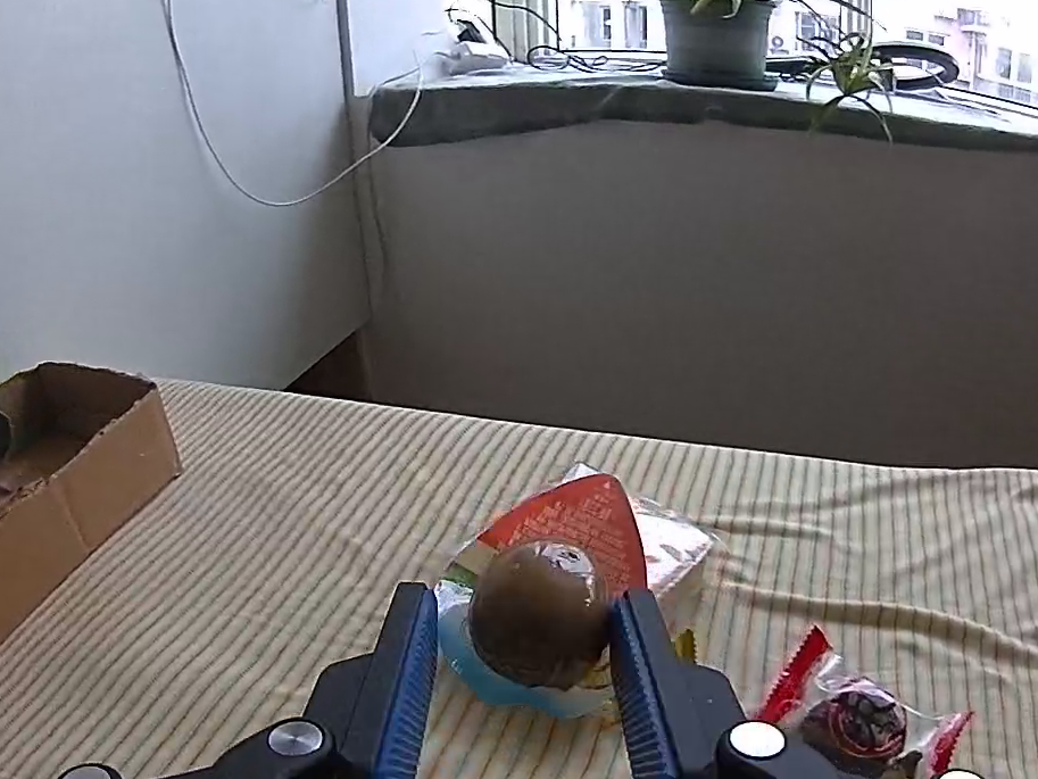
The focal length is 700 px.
Operator: For this image, determine the depth of the potted plant at <716, 31>. Roughly is fine.
Robot: 70 cm
Operator: Using depth, how far is the windowsill at <501, 102> from the brown vacuum-packed egg at <540, 601>? Roughly is fine.
Robot: 76 cm
